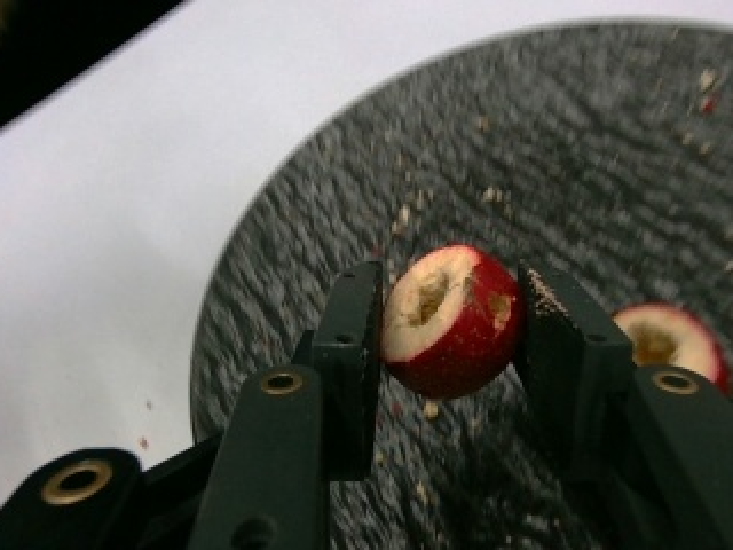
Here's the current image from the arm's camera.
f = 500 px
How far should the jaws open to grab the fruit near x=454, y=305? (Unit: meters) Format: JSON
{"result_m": 0.03}

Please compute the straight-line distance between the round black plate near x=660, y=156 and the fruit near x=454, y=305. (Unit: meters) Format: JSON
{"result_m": 0.10}

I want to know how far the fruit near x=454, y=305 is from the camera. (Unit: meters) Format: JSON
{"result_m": 0.09}

